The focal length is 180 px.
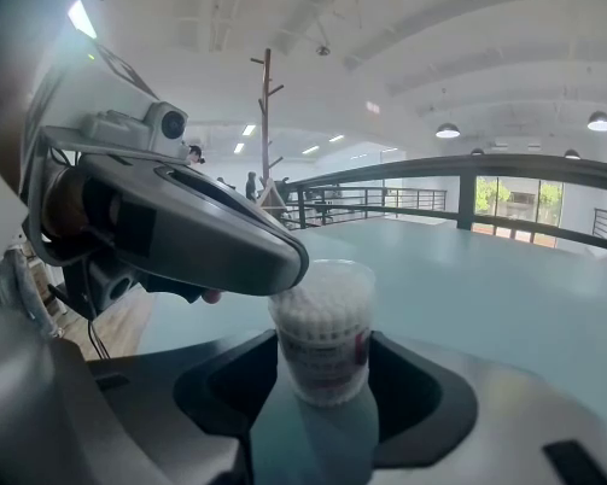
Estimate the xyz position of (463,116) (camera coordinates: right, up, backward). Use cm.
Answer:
(411.5, 338.4, -313.2)

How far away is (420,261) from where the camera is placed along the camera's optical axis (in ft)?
1.039

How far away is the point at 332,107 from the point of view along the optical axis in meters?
3.526

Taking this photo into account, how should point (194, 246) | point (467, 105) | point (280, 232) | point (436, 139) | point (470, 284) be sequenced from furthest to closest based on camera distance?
point (436, 139)
point (467, 105)
point (470, 284)
point (280, 232)
point (194, 246)

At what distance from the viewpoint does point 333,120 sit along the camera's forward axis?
367.7 cm

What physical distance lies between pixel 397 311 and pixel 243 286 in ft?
0.620

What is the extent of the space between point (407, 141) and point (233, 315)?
5941 mm

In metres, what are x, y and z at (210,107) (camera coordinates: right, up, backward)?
(-1.687, 2.337, -2.649)

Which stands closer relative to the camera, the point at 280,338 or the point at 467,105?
the point at 280,338

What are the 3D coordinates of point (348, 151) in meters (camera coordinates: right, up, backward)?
(1.231, 2.615, -4.781)

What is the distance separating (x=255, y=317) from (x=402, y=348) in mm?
181

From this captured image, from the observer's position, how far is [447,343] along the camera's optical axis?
12.7 centimetres

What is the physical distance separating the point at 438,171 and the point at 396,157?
5162 millimetres

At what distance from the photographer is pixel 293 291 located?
3.27 inches

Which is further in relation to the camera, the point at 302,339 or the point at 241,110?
the point at 241,110

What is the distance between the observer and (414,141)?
4.358 meters

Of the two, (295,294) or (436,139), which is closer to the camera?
(295,294)

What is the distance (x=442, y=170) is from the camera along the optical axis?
60.6cm

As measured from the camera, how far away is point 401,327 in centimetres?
16.2

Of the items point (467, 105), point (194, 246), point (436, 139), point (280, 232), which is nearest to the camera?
point (194, 246)

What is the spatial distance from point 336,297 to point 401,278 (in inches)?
9.22

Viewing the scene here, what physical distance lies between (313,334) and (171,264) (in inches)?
2.43

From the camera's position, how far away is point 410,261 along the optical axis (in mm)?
322
